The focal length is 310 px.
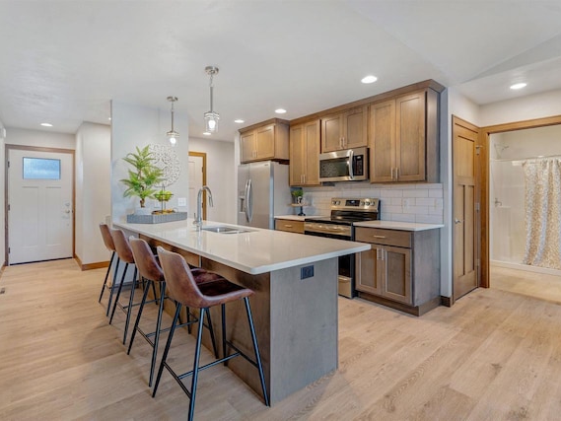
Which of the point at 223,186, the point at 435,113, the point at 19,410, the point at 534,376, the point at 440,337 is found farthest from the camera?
the point at 223,186

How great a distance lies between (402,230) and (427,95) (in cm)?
140

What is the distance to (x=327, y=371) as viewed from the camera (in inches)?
80.9

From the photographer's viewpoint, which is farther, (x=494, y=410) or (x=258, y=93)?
(x=258, y=93)

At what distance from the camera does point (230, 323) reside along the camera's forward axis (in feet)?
6.83

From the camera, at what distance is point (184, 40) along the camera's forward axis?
2.30 m

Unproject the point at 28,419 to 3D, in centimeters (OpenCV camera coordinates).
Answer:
(-133, 110, 158)

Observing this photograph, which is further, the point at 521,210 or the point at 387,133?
the point at 521,210

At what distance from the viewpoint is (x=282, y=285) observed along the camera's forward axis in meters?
1.77

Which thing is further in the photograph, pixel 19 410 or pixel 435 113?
pixel 435 113

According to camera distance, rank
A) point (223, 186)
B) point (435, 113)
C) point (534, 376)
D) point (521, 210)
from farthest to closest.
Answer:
1. point (223, 186)
2. point (521, 210)
3. point (435, 113)
4. point (534, 376)

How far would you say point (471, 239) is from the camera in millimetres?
3892

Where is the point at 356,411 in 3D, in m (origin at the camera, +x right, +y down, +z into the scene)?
(0.41, 1.10, 1.72)

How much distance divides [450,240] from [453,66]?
1.72 meters

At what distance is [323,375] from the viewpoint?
6.65ft

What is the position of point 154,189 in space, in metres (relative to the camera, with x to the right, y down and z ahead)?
(-1.65, -0.27, 3.98)

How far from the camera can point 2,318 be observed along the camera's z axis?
2.85 meters

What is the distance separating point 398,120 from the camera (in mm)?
3471

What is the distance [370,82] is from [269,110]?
1474mm

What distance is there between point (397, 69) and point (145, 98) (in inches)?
108

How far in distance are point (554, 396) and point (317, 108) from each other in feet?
11.5

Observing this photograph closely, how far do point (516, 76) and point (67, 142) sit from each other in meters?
6.54

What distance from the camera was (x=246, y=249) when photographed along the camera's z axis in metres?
1.84
